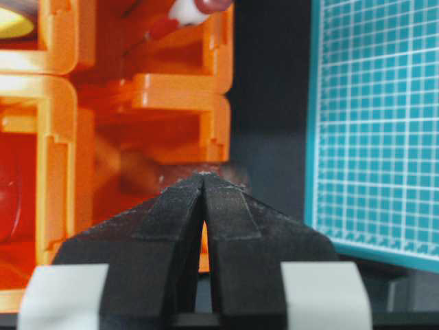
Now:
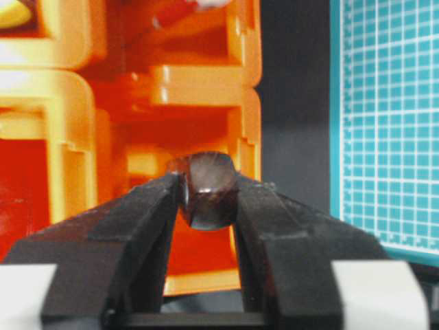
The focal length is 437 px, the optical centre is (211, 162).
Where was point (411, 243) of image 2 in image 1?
[375, 242]
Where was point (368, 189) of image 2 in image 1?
[339, 191]
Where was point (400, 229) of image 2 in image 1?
[365, 229]
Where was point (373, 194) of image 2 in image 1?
[343, 197]
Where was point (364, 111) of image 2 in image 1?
[337, 119]
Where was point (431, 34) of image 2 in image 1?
[397, 52]
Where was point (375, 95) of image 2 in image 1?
[347, 106]
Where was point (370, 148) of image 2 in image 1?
[341, 154]
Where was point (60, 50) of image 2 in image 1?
[51, 59]
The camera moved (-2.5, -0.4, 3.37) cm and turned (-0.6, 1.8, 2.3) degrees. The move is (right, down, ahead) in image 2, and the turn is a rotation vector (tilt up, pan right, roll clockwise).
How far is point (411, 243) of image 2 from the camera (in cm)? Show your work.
Same point in image 1: (375, 242)
Lens distortion: small
Corrected for the turn = (375, 242) rotated by (0.6, -1.8, -2.3) degrees = (362, 230)
Disparity in x = 362 - 411 = -49 px
Pixels from centre = 362 - 211 = 151 px
Depth = (focal length · move right - pixels from centre · move ahead) / disparity = (437 · (-2.5) - 151 · 3.37) / (-49) = (-1092.5 - 508.87) / (-49) = -1601.37 / (-49) = 32.7 cm
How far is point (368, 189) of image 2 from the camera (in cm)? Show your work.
Same point in image 1: (339, 191)
Lens distortion: small
Corrected for the turn = (339, 191) rotated by (0.6, -1.8, -2.3) degrees = (325, 181)
Disparity in x = 325 - 368 = -43 px
Pixels from centre = 325 - 211 = 114 px
Depth = (focal length · move right - pixels from centre · move ahead) / disparity = (437 · (-2.5) - 114 · 3.37) / (-43) = (-1092.5 - 384.18) / (-43) = -1476.68 / (-43) = 34.3 cm
